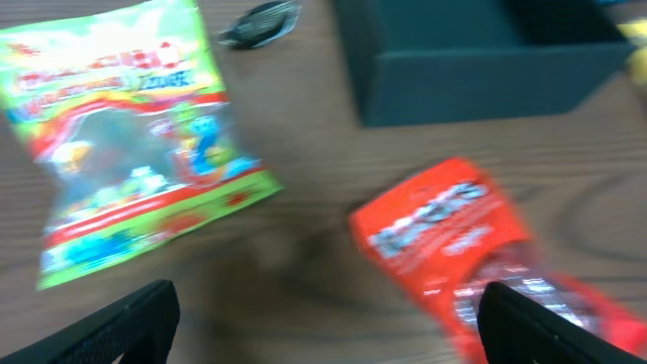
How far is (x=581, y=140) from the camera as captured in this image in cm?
29.1

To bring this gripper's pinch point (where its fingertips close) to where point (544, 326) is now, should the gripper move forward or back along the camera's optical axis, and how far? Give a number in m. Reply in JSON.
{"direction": "back", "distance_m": 0.028}

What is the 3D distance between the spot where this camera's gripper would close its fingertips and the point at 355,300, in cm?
12.5

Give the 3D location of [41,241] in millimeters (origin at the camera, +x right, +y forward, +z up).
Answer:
(-185, 211, -38)

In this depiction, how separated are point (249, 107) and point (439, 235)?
0.591 ft

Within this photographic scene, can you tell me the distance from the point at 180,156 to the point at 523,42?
0.354 meters

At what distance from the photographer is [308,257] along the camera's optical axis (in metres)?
0.222

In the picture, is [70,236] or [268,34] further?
[268,34]

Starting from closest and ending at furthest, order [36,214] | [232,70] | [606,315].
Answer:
[606,315]
[36,214]
[232,70]

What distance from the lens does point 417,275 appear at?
0.196m

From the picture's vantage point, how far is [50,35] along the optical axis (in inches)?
9.03

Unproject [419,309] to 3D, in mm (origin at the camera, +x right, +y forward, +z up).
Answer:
(60, 212, -83)

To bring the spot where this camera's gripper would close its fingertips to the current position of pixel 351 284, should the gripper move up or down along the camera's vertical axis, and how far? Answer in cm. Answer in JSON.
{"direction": "down", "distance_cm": 3.3}

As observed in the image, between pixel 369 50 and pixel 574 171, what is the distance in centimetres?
20.2

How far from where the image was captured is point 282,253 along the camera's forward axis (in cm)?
22.2

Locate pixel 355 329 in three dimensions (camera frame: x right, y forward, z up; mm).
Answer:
(18, 203, -91)

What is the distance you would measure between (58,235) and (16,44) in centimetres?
14.0

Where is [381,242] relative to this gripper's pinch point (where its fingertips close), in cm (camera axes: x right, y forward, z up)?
(3.7, 11.7, -0.5)

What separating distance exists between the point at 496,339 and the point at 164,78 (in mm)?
256

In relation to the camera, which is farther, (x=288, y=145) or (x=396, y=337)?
(x=288, y=145)

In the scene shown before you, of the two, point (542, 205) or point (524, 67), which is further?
point (542, 205)

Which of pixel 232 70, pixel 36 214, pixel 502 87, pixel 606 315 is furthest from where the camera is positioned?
pixel 232 70

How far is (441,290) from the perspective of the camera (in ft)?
0.624

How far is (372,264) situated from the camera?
223mm

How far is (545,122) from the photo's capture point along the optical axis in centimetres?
29.7

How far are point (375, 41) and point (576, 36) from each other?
196mm

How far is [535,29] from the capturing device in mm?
326
